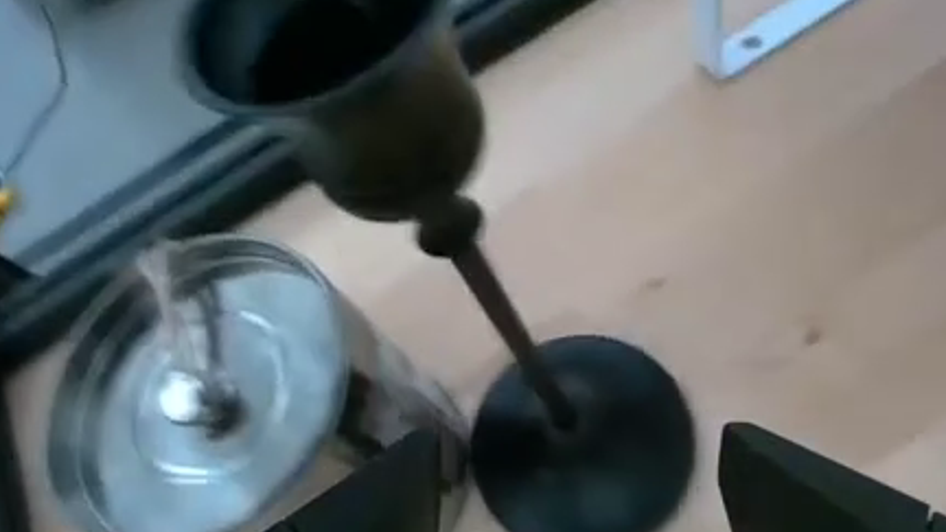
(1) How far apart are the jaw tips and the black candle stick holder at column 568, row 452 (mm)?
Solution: Roughly 106 mm.
